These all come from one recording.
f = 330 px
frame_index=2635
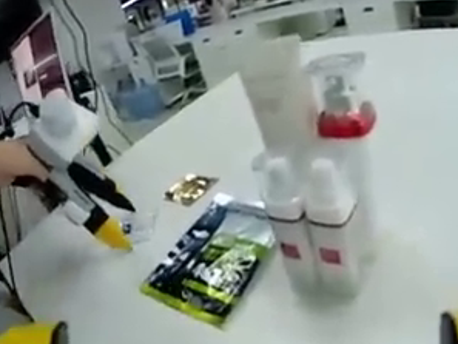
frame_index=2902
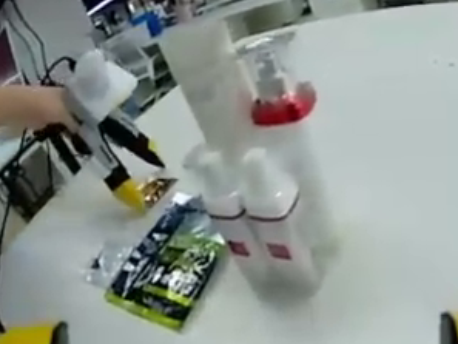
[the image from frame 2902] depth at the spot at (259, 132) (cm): 20.3
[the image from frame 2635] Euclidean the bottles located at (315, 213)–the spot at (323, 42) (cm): 103.1
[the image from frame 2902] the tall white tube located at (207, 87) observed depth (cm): 21.6
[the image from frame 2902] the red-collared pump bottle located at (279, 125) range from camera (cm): 19.3
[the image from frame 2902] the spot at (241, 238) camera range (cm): 20.6
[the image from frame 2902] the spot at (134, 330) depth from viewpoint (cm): 25.3
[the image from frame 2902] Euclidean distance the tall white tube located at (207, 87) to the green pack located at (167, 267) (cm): 17.7
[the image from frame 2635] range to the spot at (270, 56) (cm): 21.2
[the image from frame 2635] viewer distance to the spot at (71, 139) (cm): 33.2
